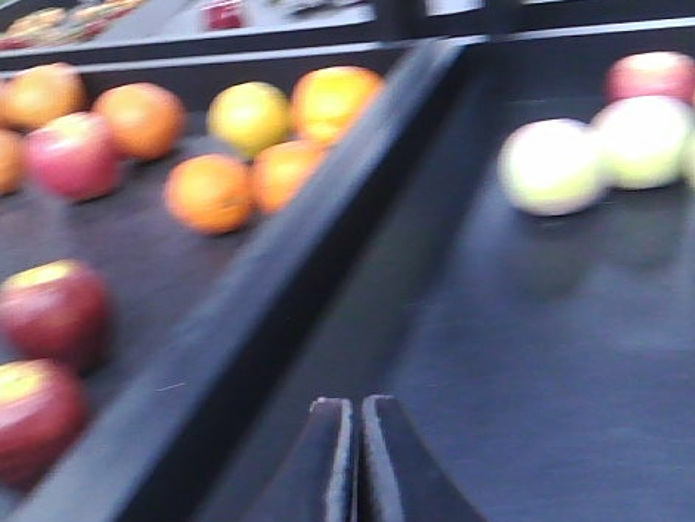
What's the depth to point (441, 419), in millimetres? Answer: 443 millimetres
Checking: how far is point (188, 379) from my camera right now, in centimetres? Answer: 40.9 centimetres
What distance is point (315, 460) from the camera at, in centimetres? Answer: 9.3 centimetres
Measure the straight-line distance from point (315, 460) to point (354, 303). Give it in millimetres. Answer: 434 millimetres
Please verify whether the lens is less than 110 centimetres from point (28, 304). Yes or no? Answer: yes
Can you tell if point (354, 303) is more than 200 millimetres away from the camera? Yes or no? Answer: yes
